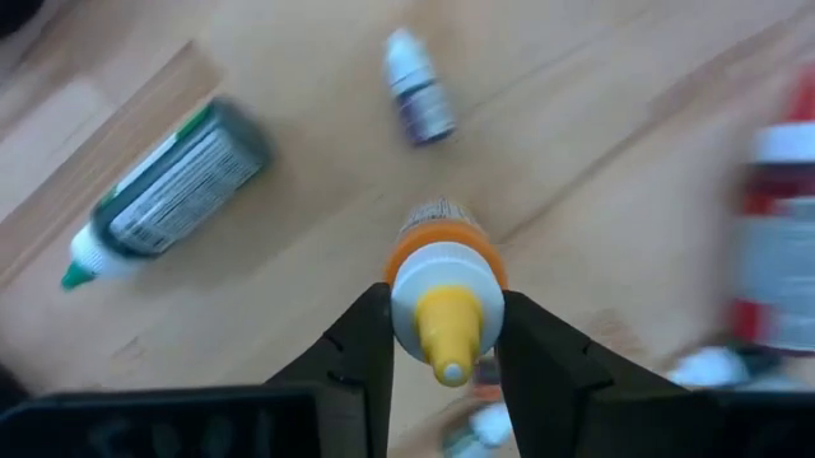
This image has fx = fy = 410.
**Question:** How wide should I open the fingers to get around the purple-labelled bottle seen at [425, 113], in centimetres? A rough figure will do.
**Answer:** 2 centimetres

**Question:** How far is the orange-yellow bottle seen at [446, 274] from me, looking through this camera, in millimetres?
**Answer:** 94 millimetres

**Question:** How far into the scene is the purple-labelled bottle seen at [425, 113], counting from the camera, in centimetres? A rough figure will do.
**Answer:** 17 centimetres

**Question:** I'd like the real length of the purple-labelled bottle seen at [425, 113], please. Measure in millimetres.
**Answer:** 49 millimetres

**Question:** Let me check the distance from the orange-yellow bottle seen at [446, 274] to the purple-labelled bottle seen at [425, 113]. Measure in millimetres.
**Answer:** 97 millimetres

